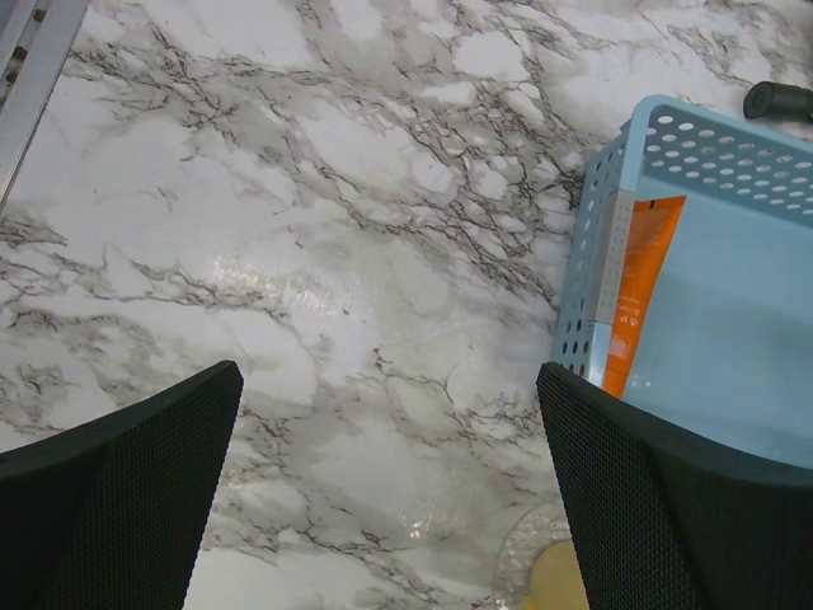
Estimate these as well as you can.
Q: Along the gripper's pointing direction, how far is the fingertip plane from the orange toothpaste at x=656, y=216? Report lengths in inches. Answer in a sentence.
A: The remaining forward travel before the fingers are even with the orange toothpaste at x=656, y=216 is 7.2 inches.
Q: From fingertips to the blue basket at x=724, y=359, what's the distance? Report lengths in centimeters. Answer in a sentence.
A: The distance from the fingertips to the blue basket at x=724, y=359 is 34.1 centimeters.
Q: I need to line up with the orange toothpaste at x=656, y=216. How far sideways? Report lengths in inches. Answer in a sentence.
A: The side offset from the fingertips to the orange toothpaste at x=656, y=216 works out to 6.8 inches right.
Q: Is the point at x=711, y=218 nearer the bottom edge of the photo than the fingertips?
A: No.
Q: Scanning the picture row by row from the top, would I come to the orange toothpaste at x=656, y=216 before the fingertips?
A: Yes.
